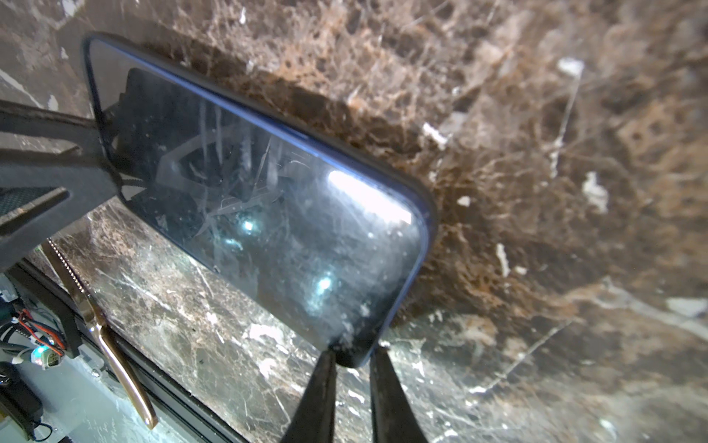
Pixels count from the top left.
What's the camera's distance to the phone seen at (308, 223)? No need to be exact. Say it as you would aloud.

Eight centimetres.

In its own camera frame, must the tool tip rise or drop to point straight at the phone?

Up.

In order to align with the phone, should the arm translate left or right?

Left.

